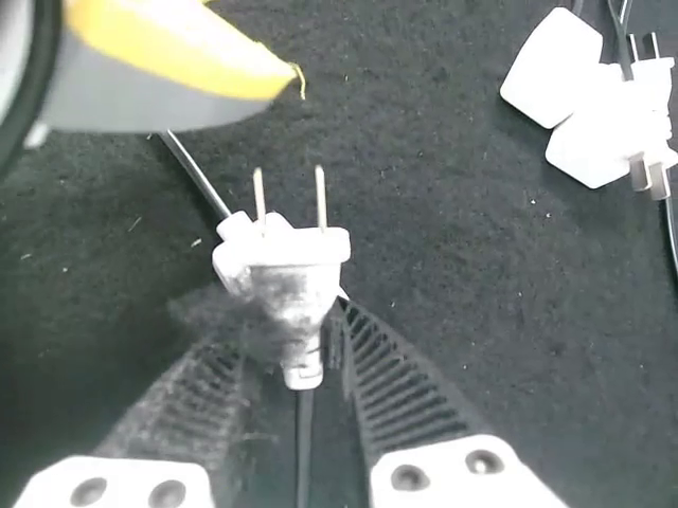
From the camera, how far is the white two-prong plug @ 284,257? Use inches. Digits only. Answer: 4.5
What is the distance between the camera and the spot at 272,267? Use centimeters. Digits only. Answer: 11.5
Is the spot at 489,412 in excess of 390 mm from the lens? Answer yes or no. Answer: no
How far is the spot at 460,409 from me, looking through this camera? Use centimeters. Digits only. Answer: 8.4
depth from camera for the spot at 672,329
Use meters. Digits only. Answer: 0.210
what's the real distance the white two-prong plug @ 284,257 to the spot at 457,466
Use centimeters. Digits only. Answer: 6.0
